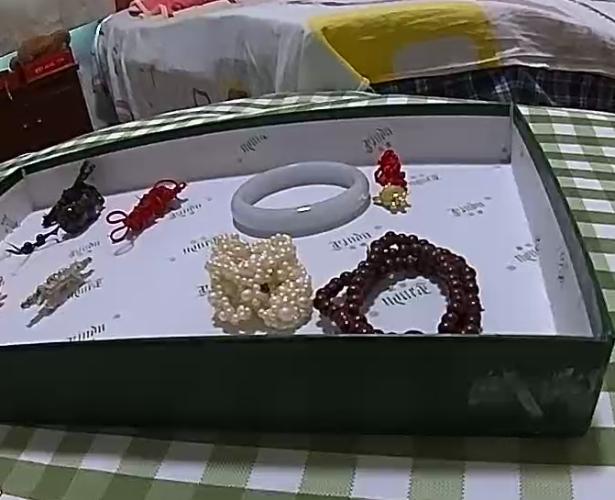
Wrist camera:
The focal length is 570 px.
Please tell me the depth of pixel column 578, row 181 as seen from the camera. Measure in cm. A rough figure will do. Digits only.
29
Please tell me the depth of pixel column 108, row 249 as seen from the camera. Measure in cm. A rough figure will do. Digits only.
29
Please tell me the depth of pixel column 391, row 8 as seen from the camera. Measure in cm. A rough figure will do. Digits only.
59
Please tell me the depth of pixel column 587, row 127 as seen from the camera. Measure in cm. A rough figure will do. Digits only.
36
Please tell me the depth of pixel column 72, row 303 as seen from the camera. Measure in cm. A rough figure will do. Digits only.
25
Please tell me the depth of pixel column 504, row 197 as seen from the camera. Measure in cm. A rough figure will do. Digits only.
27
